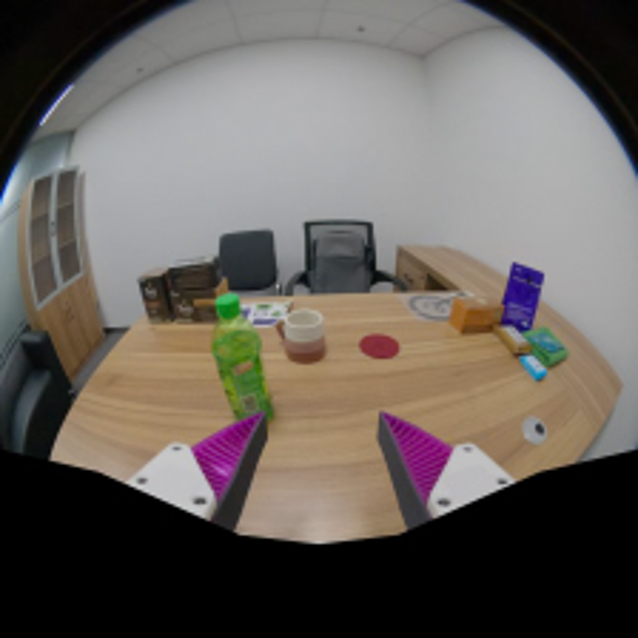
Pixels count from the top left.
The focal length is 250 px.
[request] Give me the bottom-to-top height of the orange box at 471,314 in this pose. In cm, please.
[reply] approximately 7.8 centimeters
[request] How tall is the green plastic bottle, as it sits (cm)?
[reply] approximately 19.8 centimeters
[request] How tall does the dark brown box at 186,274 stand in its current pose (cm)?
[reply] approximately 17.1 centimeters
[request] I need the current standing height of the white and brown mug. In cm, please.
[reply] approximately 8.0 centimeters
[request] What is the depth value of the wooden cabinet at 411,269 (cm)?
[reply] approximately 131.0 centimeters
